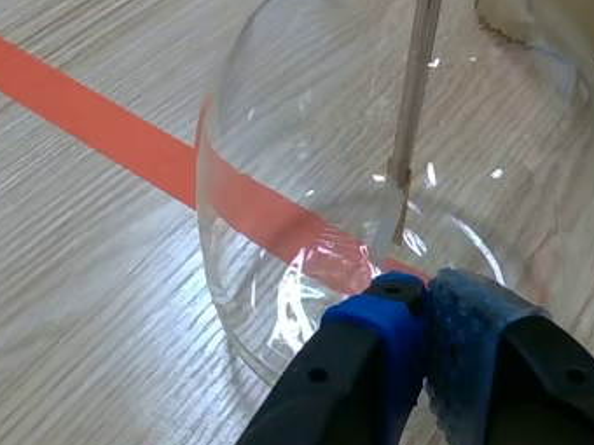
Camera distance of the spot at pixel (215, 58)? Around 27 centimetres.
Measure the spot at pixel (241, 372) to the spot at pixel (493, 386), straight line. ~10 centimetres
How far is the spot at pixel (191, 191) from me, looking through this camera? It's roughly 22 centimetres from the lens.
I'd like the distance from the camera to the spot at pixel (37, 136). 24 centimetres or so.
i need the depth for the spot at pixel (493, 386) Around 10 centimetres.
